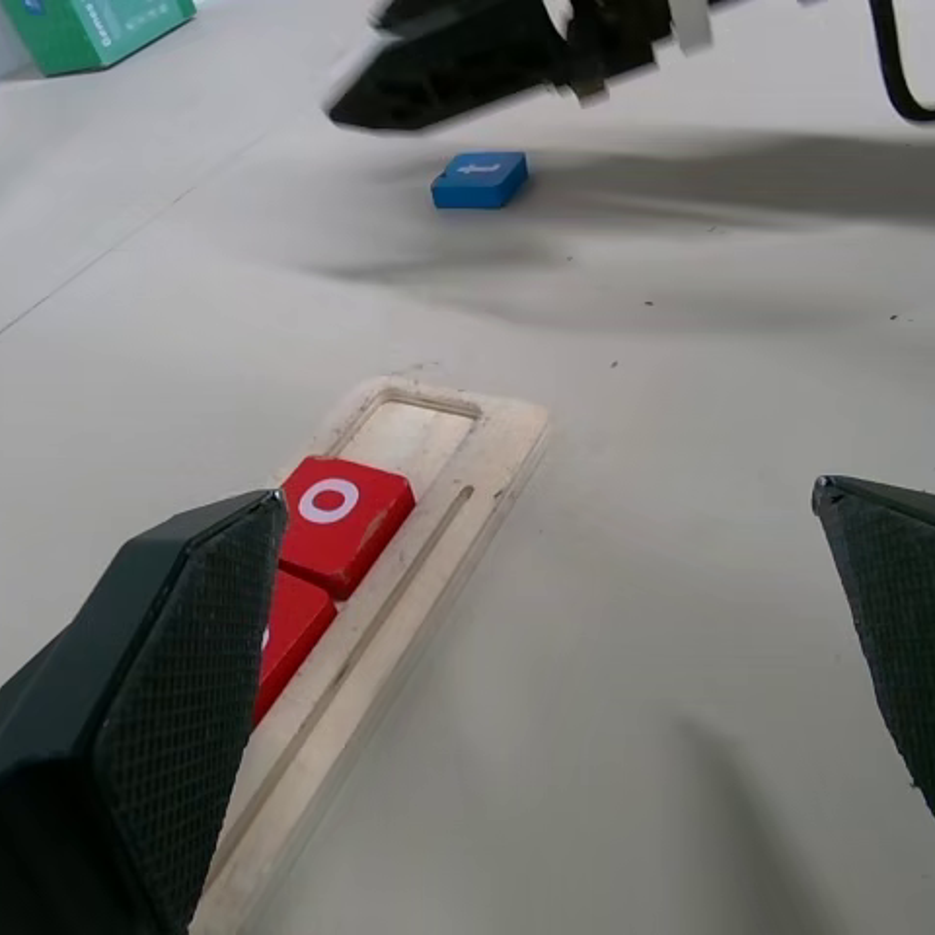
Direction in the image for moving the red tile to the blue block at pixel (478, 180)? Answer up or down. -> Up.
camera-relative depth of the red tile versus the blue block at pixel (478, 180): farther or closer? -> Closer.
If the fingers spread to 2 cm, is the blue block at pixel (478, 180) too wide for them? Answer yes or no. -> Yes.
